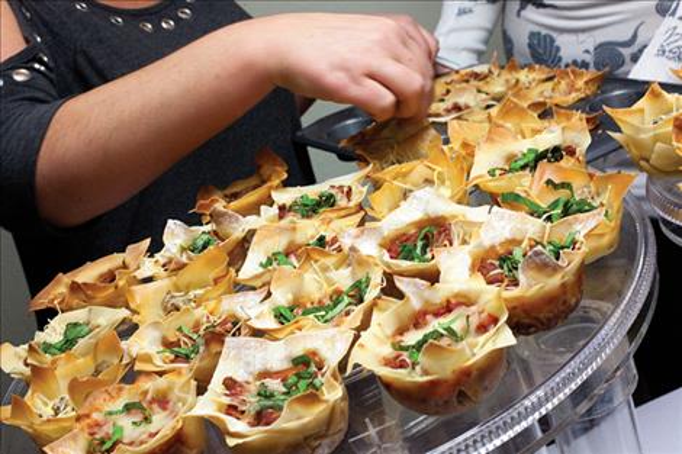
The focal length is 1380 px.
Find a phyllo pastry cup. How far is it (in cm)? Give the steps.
Pixel: (437, 345)
Endpoints: (348, 363), (510, 329)
Apparent size = sqrt((510 - 348)^2 + (363 - 329)^2) = 166 px
Actual size ≈ 8.5 cm
Distance from the camera = focal length * actual size / apparent size = 1380 * 8.5 / 166 = 70.7 cm
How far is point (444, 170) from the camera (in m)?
0.899
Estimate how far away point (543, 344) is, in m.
0.740
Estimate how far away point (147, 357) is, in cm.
77.6
